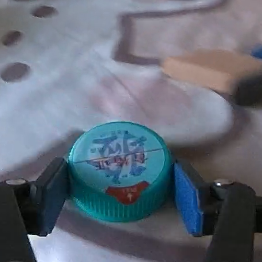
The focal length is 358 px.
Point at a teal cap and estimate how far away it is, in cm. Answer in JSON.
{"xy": [120, 169], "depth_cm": 13.6}
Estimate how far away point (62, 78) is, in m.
0.22
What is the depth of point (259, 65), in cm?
19.8
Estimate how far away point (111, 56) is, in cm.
23.9
